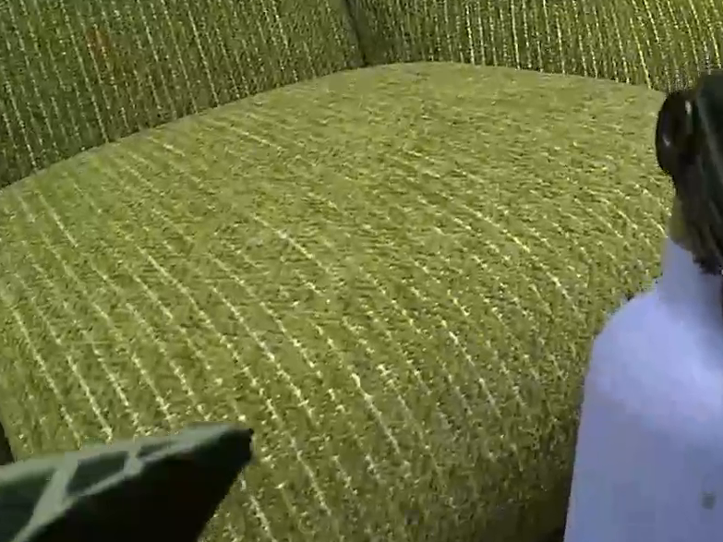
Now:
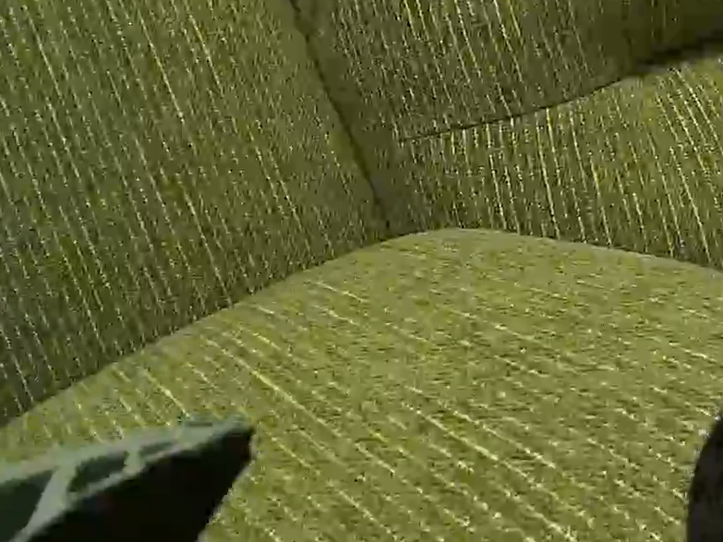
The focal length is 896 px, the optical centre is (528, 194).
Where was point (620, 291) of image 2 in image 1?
[557, 92]
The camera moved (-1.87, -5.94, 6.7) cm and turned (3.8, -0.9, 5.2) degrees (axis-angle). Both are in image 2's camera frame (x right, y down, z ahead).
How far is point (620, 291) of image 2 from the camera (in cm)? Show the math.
In image 1: (557, 92)
Lens distortion: small
With the camera's turn undone = (557, 92) rotated by (-3.8, 0.9, -5.2) degrees = (564, 149)
Parallax in y = 149 − 291 = -142 px
Pixels from centre = 149 − 194 = -45 px
Depth = (focal length × move down − pixels from centre × move ahead) / parallax = (896 × (-5.94) − (-45) × 6.7) / (-142) = (-5322.24 − (-301.5)) / (-142) = -5020.74 / (-142) = 35.4 cm
